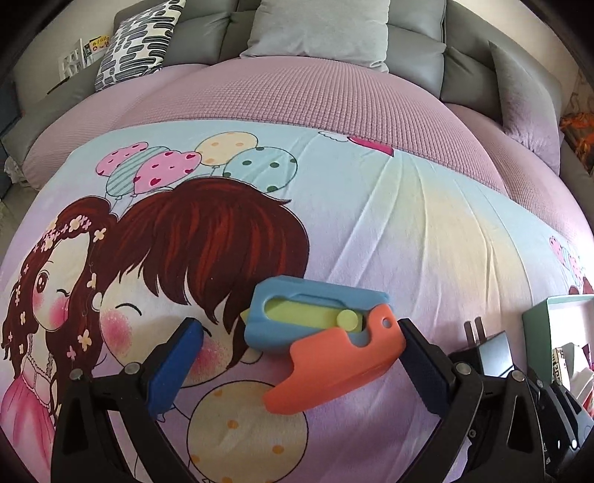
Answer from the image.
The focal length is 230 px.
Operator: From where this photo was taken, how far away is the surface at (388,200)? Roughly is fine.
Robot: 6 inches
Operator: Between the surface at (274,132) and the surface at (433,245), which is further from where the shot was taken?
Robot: The surface at (274,132)
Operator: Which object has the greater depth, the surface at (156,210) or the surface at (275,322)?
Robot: The surface at (156,210)
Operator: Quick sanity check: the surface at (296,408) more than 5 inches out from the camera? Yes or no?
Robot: No
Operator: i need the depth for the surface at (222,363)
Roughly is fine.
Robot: 4 inches
